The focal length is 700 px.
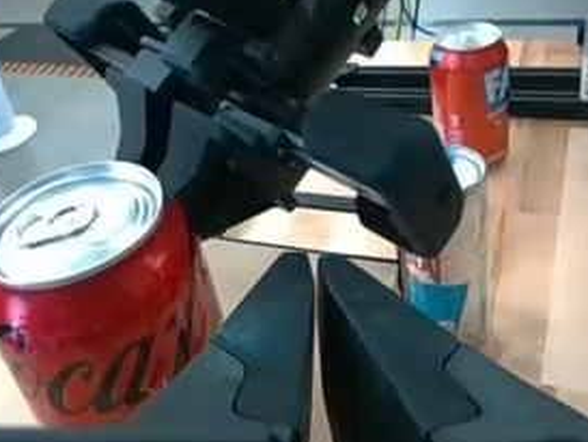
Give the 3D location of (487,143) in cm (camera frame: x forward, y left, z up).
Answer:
(61.6, -16.7, 6.9)

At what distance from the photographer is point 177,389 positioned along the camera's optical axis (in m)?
0.064

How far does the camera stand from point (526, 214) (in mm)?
579

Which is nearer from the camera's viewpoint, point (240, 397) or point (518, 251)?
point (240, 397)

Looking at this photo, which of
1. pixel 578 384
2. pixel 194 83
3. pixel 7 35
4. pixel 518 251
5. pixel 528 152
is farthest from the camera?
pixel 7 35

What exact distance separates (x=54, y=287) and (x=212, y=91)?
0.108m

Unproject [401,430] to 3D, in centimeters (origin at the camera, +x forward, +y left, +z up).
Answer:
(6.7, -1.0, -1.9)

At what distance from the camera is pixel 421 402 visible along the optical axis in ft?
0.211

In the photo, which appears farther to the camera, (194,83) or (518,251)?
(518,251)

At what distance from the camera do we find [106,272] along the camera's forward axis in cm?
16.0

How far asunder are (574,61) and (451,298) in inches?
16.74

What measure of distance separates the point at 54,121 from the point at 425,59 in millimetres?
2210

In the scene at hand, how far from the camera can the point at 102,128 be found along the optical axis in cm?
261.6

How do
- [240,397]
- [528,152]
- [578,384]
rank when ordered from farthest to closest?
[528,152], [578,384], [240,397]

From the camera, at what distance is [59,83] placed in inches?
118.63

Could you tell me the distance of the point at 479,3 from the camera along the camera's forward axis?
9.817ft

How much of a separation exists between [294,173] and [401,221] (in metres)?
0.057

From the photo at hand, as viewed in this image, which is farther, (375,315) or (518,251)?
(518,251)

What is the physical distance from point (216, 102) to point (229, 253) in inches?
5.26

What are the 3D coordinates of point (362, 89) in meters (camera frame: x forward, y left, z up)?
(0.759, -0.074, 0.144)

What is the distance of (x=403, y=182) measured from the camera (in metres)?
0.196

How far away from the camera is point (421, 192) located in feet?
0.673
